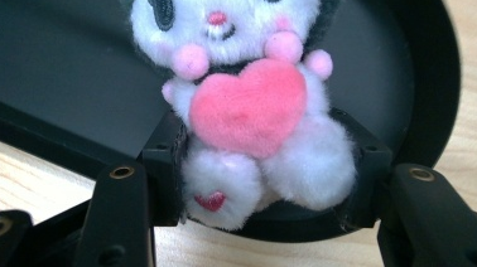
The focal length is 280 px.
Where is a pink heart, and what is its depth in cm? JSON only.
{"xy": [249, 106], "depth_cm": 6.8}
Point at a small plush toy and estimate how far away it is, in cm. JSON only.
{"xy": [229, 20], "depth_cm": 7.4}
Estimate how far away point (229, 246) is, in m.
0.136
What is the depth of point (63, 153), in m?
0.134
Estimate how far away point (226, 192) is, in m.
0.073
